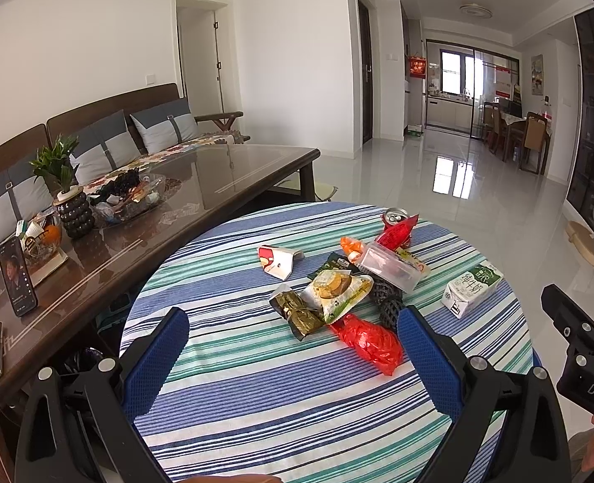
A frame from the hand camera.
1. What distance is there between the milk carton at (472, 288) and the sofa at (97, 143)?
about 210 centimeters
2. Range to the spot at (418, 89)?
about 364 centimeters
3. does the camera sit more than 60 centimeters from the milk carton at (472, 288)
no
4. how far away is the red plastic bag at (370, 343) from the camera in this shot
about 26 centimeters
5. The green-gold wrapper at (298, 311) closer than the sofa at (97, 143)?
yes
